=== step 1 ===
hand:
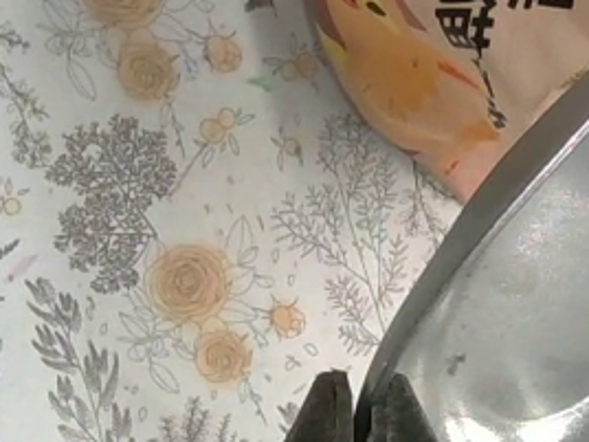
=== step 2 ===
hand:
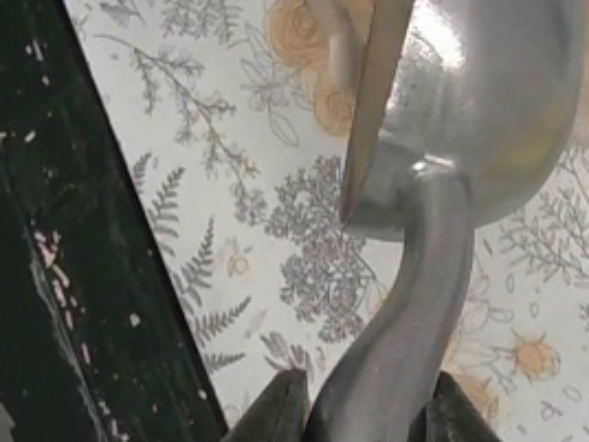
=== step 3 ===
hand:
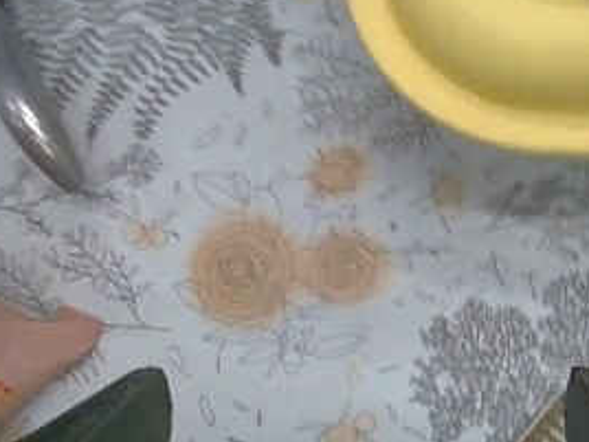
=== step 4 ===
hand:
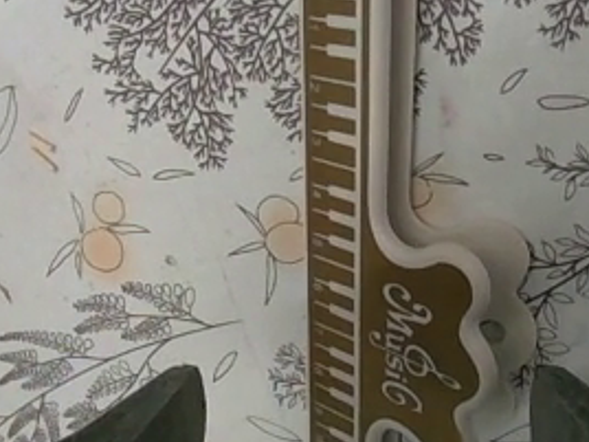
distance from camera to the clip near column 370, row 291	0.163 m
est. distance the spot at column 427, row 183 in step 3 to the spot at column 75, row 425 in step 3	0.247 m
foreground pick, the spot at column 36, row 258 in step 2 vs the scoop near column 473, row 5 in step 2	the scoop near column 473, row 5 in step 2
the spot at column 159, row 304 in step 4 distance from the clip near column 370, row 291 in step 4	0.059 m
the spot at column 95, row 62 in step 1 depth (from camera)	0.426 m
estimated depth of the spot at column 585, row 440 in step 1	0.156 m
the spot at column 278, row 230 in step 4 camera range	0.182 m
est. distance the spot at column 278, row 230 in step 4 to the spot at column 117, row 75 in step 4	0.046 m
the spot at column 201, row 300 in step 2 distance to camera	0.429 m
